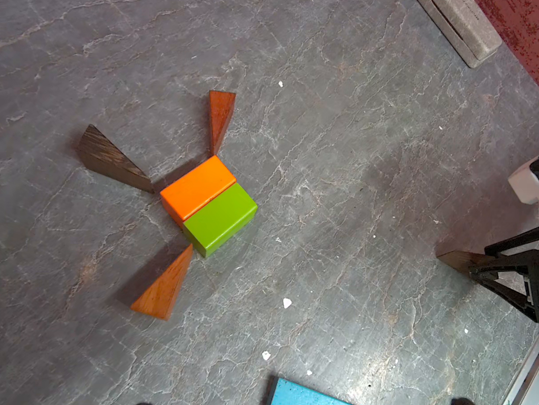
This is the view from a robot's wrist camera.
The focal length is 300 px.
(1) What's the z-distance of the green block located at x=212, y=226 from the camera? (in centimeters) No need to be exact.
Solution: 26 cm.
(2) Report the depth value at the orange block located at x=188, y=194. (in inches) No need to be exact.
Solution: Around 10 in.
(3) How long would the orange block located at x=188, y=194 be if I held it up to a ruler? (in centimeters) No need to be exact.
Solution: I'd put the orange block located at x=188, y=194 at 6 cm.
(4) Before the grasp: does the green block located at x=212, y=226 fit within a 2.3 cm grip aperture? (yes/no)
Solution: No.
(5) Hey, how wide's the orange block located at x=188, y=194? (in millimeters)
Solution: 29 mm
